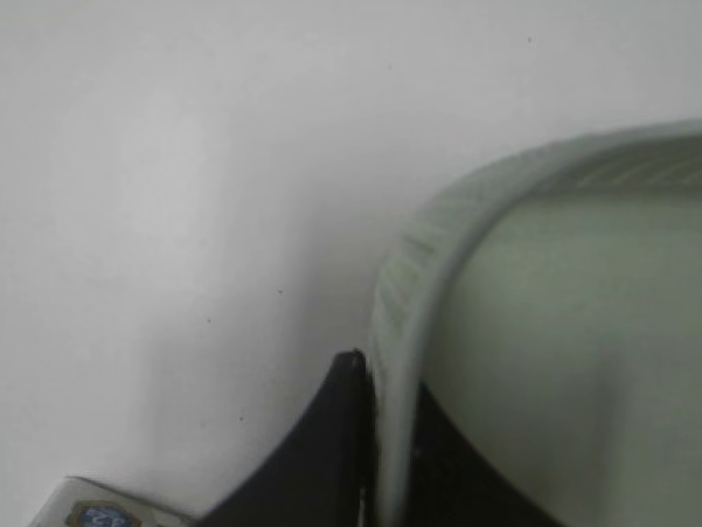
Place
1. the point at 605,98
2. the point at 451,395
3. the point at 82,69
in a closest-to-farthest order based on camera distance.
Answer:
the point at 451,395 → the point at 82,69 → the point at 605,98

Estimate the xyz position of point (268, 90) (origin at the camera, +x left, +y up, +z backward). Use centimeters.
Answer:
(2.9, 6.1, -20.0)

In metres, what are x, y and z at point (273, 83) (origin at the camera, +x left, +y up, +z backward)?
(0.027, 0.063, -0.200)

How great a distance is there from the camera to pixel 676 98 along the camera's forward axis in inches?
8.81

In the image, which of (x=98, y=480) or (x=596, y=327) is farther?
(x=98, y=480)

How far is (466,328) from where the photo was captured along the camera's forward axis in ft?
0.556

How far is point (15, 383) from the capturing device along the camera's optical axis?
196mm

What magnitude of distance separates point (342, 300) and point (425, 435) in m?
0.125

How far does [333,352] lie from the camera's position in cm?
21.1

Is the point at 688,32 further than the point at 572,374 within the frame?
Yes

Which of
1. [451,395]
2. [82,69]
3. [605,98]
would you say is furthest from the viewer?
[605,98]

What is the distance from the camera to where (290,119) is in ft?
0.663

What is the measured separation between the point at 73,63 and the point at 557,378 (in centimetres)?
18.5

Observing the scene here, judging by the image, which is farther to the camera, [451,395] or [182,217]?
[182,217]

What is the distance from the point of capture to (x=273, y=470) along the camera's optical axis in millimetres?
78

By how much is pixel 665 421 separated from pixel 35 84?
9.07 inches

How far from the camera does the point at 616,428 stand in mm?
180

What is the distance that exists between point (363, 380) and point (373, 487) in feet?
0.060

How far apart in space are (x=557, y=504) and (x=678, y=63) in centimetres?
17.2

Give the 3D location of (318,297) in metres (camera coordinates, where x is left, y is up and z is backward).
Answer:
(0.012, -0.012, -0.209)

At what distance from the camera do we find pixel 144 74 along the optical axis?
7.62 inches

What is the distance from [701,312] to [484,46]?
11.8 centimetres

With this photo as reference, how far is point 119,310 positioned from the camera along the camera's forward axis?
0.652 feet
